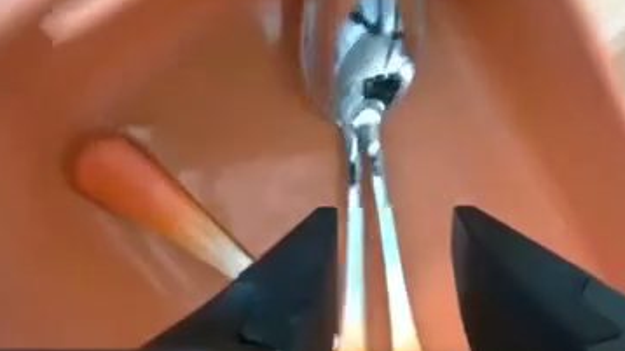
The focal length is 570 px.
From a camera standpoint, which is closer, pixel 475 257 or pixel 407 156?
pixel 475 257

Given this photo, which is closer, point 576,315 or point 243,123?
point 576,315

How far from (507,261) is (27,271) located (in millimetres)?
136

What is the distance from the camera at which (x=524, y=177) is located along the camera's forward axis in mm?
190

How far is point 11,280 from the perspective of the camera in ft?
0.535

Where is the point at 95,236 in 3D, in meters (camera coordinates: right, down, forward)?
(-0.060, 0.017, 0.163)

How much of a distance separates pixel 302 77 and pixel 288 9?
0.021 meters

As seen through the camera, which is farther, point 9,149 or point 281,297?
point 9,149

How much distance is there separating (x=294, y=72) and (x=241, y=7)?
2.3 centimetres

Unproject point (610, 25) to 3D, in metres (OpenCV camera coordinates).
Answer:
(0.100, -0.050, 0.180)

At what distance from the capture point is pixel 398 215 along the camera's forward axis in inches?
7.17

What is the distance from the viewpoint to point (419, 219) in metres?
0.184

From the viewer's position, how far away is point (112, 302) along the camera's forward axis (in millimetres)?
170

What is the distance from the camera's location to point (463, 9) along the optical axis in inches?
6.49

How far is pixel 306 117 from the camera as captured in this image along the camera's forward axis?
0.166 metres

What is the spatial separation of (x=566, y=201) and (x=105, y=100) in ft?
0.484

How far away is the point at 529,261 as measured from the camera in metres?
0.080
